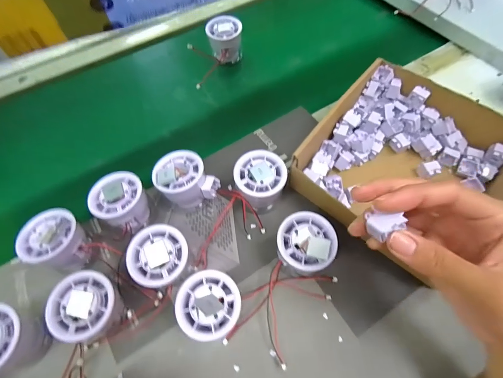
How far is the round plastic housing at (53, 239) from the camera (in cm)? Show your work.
Edge pixels: (15, 240), (88, 240)
True size ≈ 8.0 cm
Size in the image = 88 - 15 = 73 px
Focal length ≈ 290 px
Distance = focal length · true size / size in the image = 290 · 8.0 / 73 = 31.8 cm
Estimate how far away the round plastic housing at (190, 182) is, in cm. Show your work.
Edge pixels: (162, 156), (201, 204)
True size ≈ 7.3 cm
Size in the image = √((201 - 162)² + (204 - 156)²) = 62 px
Distance = focal length · true size / size in the image = 290 · 7.3 / 62 = 34.1 cm
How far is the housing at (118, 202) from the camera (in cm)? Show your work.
Edge pixels: (87, 202), (148, 202)
True size ≈ 7.1 cm
Size in the image = 148 - 87 = 61 px
Distance = focal length · true size / size in the image = 290 · 7.1 / 61 = 33.8 cm
